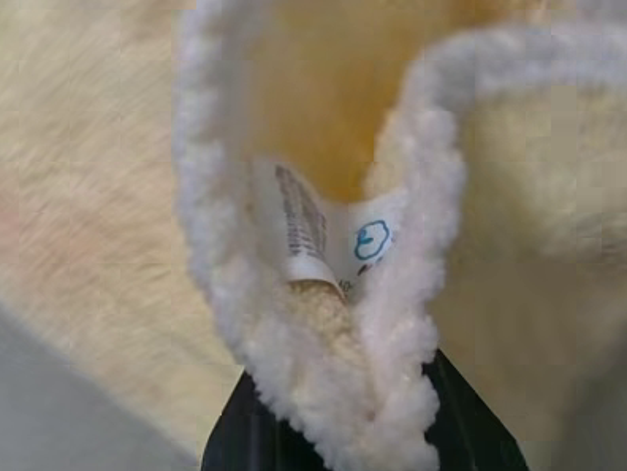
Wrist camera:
1. Which one is more in the foreground, the spot at pixel 352,371 or the spot at pixel 5,360? Format: JSON
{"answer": "spot at pixel 352,371"}
2. Now find how far the spot at pixel 440,168 is from the spot at pixel 133,273. Use centimeters. Format: JSON
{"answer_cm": 11.4}
3. how far between the spot at pixel 5,360 and the spot at pixel 154,424
Use centimeters. Format: JSON
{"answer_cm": 4.5}
4. Looking at this photo, what's the depth of the spot at pixel 154,424? Use centimeters. Format: JSON
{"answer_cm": 16.2}
5. Which of the spot at pixel 122,107 and the spot at pixel 440,168 is at the front, depth-wise? Format: JSON
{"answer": "spot at pixel 440,168"}
6. How far away from the viewer does the spot at pixel 62,200 sit? Use centimeters. Format: JSON
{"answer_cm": 17.8}
7. What's the distance to the spot at pixel 133,273 from the camera position? Use centimeters. Format: JSON
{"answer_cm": 17.1}
